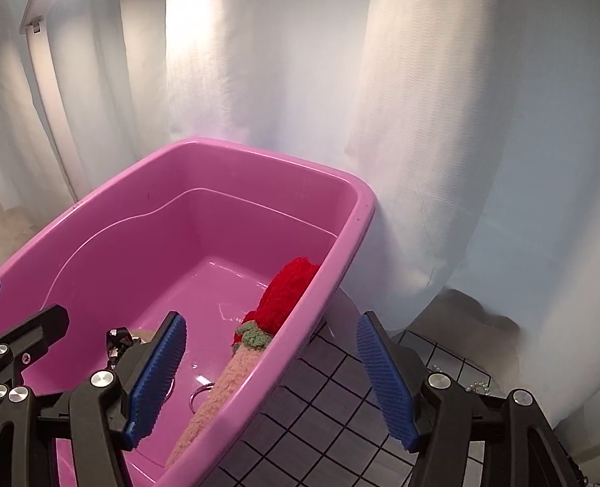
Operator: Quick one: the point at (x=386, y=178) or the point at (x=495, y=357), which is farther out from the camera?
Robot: The point at (x=495, y=357).
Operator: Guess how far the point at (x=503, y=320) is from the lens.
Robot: Approximately 11.6 inches.
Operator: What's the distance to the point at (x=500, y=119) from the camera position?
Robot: Approximately 5.8 inches.
